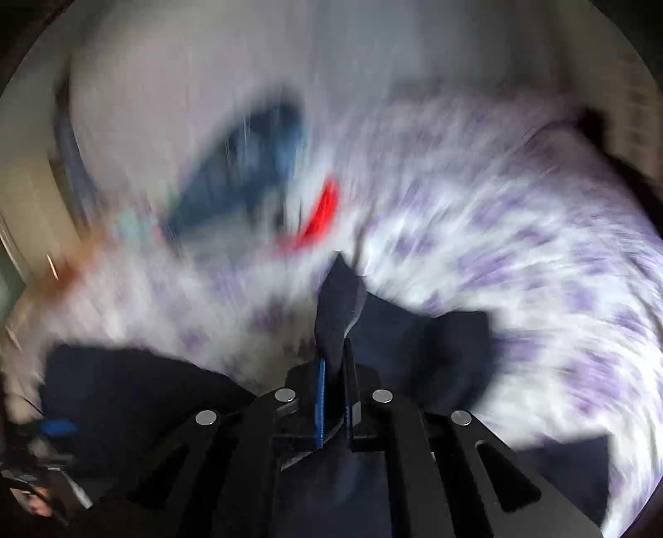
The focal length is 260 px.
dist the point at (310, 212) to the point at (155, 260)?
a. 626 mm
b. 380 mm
b
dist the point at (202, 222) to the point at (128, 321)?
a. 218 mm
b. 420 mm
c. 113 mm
a
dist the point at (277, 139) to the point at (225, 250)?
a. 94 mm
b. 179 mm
b
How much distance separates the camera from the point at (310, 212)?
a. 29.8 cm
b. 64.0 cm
a
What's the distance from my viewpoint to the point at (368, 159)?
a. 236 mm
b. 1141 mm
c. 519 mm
c
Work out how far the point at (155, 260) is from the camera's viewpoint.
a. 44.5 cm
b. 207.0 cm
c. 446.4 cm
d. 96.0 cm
a
